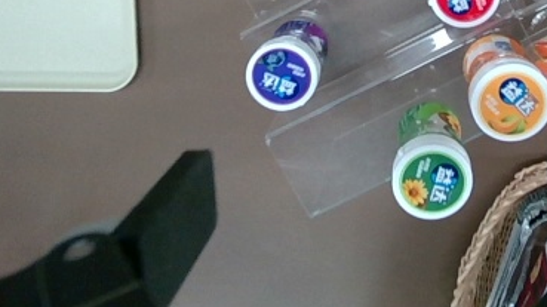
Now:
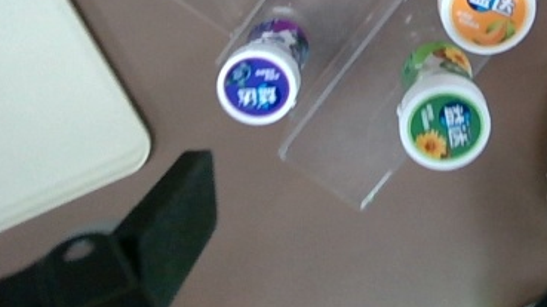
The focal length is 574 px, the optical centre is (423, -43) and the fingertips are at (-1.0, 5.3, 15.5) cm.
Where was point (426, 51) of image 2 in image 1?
[432, 109]
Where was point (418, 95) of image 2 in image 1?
[423, 147]
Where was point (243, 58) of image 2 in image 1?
[283, 48]
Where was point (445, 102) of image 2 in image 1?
[443, 162]
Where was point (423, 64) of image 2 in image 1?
[428, 120]
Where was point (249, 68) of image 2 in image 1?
[284, 59]
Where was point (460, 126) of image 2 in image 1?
[445, 187]
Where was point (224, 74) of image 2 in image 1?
[260, 54]
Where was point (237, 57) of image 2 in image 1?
[278, 44]
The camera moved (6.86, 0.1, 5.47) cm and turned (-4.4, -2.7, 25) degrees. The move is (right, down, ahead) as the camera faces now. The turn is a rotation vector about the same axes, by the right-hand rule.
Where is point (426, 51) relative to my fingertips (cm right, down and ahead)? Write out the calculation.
In image 1: (432, 109)
Lens distortion: small
Corrected for the turn = (432, 109) rotated by (4.4, 2.7, -25) degrees = (511, 41)
Disparity in x = 511 - 426 = 85 px
Pixels from centre = 511 - 423 = 88 px
Depth = (focal length * move right - pixels from centre * move ahead) / disparity = (574 * 6.86 - 88 * 5.47) / 85 = (3937.64 - 481.36) / 85 = 3456.28 / 85 = 40.7 cm
Right of the camera = (x - centre x) * depth / focal length = (426 - 423) * 40.7 / 574 = 0.2 cm
Down from the camera = (y - centre y) * depth / focal length = (51 - (-43)) * 40.7 / 574 = 6.7 cm
Offset = (right, down, depth) - fingertips = (0.2, 6.7, 40.7) - (-1.0, 5.3, 15.5) = (1.2, 1.4, 25.2) cm
Between the fingers? no
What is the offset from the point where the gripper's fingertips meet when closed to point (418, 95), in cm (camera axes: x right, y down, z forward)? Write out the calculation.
In image 1: (423, 147)
Lens distortion: small
Corrected for the turn = (423, 147) rotated by (4.4, 2.7, -25) degrees = (519, 78)
Disparity in x = 519 - 418 = 101 px
Pixels from centre = 519 - 423 = 96 px
Depth = (focal length * move right - pixels from centre * move ahead) / disparity = (574 * 6.86 - 96 * 5.47) / 101 = (3937.64 - 525.12) / 101 = 3412.52 / 101 = 33.8 cm
Right of the camera = (x - centre x) * depth / focal length = (418 - 423) * 33.8 / 574 = -0.3 cm
Down from the camera = (y - centre y) * depth / focal length = (95 - (-43)) * 33.8 / 574 = 8.1 cm
Offset = (right, down, depth) - fingertips = (-0.3, 8.1, 33.8) - (-1.0, 5.3, 15.5) = (0.7, 2.8, 18.3) cm
Between the fingers? no
